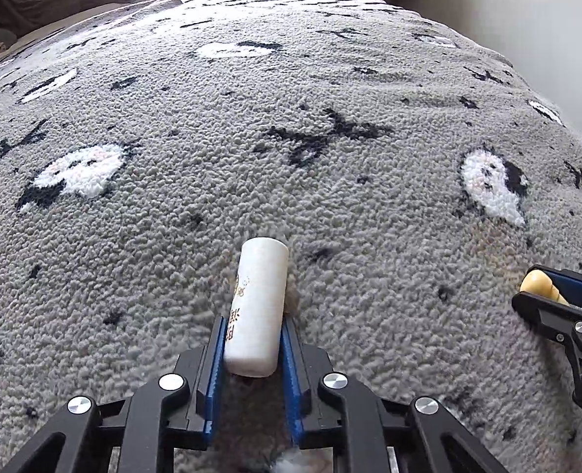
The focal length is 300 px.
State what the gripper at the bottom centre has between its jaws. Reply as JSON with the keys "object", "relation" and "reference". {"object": "white cylinder", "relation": "between", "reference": "gripper jaws"}
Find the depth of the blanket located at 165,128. about 19.9 cm
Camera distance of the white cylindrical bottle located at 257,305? about 10.6 cm
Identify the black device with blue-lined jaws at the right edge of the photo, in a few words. a robot gripper
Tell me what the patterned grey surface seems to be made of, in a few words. fluffy fleece-like fabric
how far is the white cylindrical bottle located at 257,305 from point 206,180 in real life about 9.2 cm
